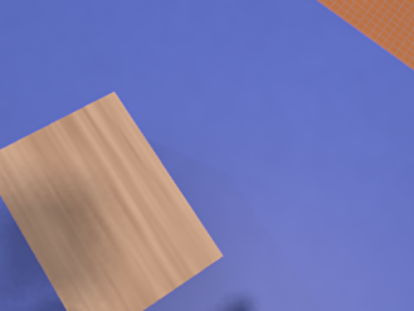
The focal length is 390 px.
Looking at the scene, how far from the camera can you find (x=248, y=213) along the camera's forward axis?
0.575 feet

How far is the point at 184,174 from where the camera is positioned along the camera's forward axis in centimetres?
17.9

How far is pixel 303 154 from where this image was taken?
7.41 inches

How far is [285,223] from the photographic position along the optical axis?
17.5cm

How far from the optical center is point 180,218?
0.453 feet

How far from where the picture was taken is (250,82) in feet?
0.652

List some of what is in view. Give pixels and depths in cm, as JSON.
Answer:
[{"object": "block", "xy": [101, 216], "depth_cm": 13.6}]

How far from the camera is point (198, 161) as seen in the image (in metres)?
0.181

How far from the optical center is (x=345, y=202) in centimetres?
18.2
